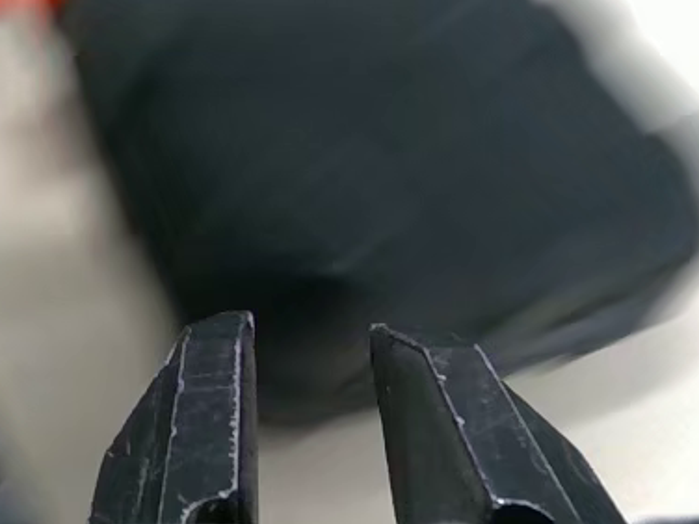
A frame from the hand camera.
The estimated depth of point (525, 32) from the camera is 188 mm.
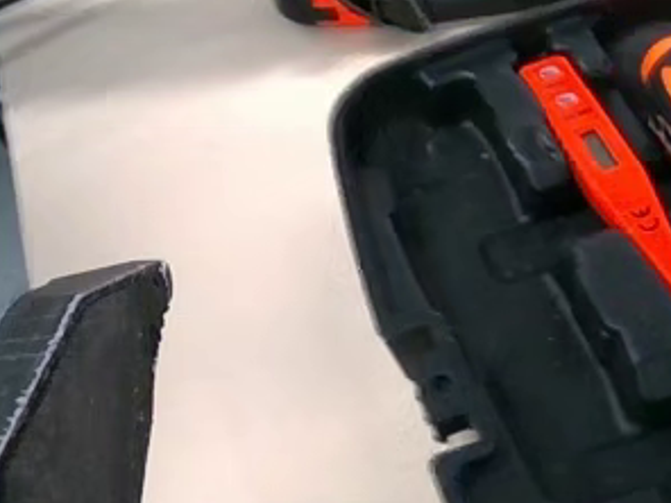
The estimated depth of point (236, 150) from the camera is 316 mm.
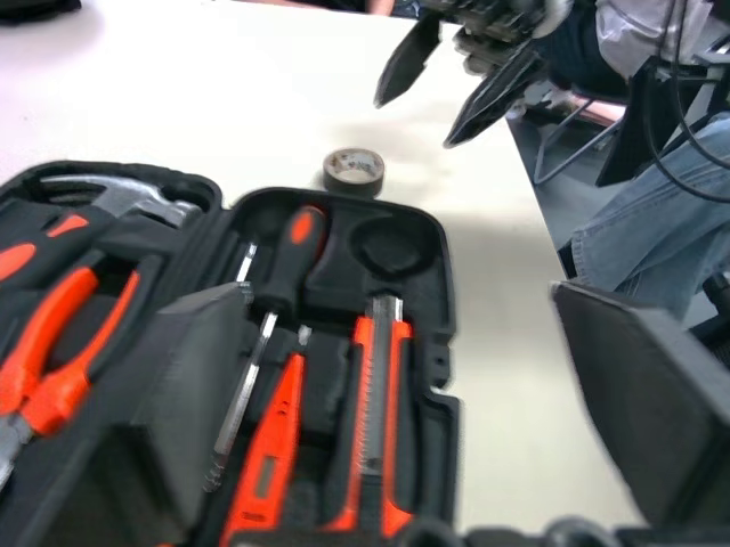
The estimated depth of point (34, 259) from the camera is 235 mm.
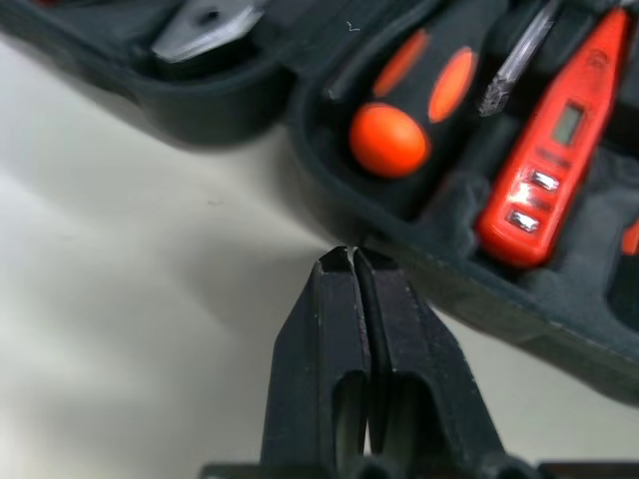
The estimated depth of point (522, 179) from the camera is 95 mm.
